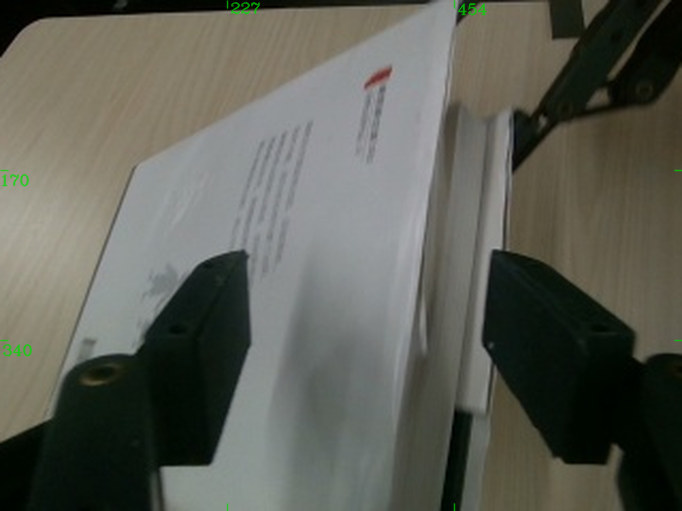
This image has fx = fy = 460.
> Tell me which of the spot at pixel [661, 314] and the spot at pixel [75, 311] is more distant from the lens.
spot at pixel [75, 311]
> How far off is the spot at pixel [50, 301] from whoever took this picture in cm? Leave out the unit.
29.9
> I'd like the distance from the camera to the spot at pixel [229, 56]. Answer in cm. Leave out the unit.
37.8
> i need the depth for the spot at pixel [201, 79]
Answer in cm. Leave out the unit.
37.1
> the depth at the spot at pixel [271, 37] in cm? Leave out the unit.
37.8
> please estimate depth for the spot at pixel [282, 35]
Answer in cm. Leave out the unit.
37.7
